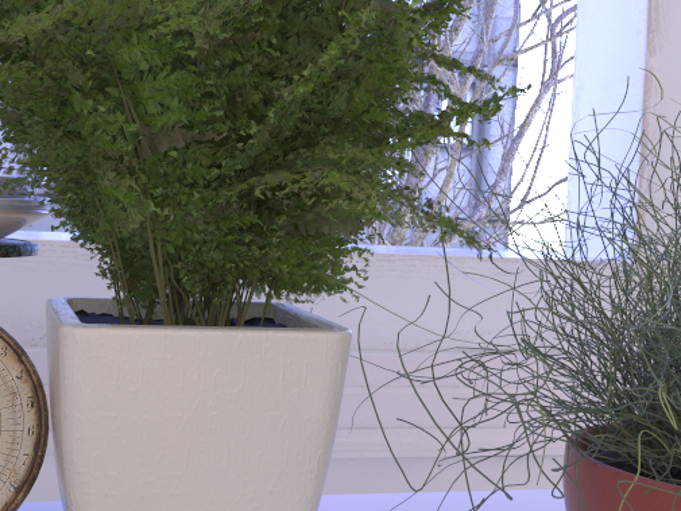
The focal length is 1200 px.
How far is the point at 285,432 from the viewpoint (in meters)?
0.67

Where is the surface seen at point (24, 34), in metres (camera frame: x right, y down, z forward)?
(-0.15, -0.10, 0.55)

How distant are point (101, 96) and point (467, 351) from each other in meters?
0.82

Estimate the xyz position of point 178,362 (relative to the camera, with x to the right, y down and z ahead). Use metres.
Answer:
(-0.09, 0.06, 0.65)

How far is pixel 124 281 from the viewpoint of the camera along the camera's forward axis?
2.24 ft

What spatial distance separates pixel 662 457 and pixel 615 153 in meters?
0.86

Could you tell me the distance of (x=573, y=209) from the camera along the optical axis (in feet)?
5.20

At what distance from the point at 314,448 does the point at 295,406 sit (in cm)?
3

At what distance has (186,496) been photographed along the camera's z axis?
0.66 meters

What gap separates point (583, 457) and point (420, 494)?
0.40 m

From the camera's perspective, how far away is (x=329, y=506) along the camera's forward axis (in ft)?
3.19

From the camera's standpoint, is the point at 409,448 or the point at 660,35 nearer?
the point at 409,448

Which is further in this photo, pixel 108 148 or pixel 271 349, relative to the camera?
pixel 271 349

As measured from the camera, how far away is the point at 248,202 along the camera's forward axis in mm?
701

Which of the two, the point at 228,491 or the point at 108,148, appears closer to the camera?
the point at 108,148

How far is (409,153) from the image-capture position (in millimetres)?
4849

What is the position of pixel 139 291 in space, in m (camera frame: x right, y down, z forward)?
(-0.12, 0.02, 0.70)

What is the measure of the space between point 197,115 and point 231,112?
3 centimetres

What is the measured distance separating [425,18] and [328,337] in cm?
18

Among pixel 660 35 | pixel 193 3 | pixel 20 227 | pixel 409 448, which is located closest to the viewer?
pixel 193 3

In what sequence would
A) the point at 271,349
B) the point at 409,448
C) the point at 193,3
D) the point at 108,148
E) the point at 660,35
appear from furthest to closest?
the point at 660,35 → the point at 409,448 → the point at 271,349 → the point at 108,148 → the point at 193,3

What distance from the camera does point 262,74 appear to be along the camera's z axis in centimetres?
71

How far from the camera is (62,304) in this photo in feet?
2.41
